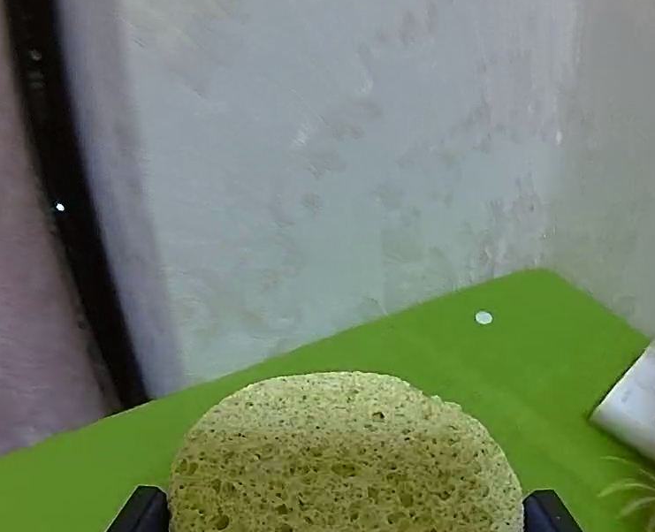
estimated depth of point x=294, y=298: 0.262 m.
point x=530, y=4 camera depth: 0.246 m.
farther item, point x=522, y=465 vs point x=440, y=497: Point x=522, y=465.
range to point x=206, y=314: 0.240 m.
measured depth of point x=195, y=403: 0.248 m.
